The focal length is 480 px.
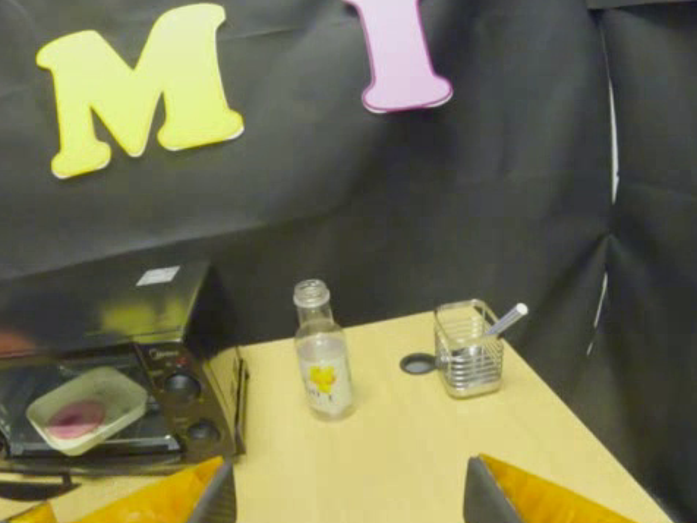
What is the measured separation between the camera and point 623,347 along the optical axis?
2.779 feet

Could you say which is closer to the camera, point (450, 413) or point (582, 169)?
point (450, 413)

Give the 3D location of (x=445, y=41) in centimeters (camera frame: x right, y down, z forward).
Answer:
(17.0, -43.7, 72.4)

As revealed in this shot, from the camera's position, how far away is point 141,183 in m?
0.717

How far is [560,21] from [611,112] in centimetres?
23.0

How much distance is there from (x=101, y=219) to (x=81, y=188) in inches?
2.81

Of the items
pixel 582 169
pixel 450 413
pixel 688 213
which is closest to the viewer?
pixel 450 413

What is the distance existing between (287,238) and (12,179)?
504mm

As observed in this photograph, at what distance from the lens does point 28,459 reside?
438 mm

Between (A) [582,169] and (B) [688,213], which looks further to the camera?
(A) [582,169]

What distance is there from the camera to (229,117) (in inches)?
28.31

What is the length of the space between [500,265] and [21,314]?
80.6 centimetres

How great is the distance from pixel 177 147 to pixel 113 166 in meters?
0.117

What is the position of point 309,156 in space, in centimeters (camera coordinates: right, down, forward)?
(-6.3, -19.6, 74.8)

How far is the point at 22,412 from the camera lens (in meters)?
0.490

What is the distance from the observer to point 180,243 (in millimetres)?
754

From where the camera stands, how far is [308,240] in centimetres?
78.4

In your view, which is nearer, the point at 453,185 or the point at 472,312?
the point at 472,312

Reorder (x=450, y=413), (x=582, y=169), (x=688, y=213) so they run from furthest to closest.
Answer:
(x=582, y=169), (x=688, y=213), (x=450, y=413)

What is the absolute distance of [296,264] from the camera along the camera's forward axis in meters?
0.793

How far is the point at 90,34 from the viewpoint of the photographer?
0.630 metres

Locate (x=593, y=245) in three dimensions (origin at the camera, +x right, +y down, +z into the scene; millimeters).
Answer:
(504, -43, 870)

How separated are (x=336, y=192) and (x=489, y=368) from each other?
0.407m
